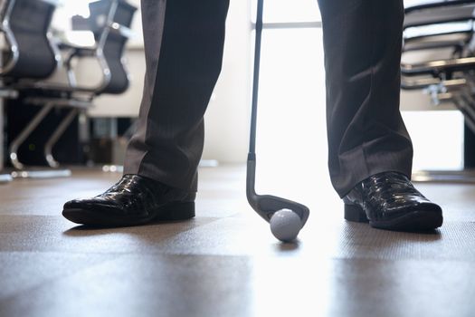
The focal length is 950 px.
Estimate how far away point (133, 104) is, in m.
6.22
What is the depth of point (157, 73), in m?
1.57
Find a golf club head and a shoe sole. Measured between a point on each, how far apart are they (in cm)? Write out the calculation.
Golf club head: at (270, 200), depth ≈ 145.7 cm
Shoe sole: at (129, 221), depth ≈ 153.8 cm
Difference across the image ≈ 22.8 cm
Depth difference = 153.8 - 145.7 = 8.1 cm
Total distance = √(difference across the image² + depth difference²) = √(22.8² + 8.1²) = 24.2 cm
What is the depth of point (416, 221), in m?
1.45
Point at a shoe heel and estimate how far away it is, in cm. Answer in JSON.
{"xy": [176, 211], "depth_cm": 164.5}
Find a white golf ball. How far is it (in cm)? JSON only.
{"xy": [285, 225], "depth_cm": 137.3}
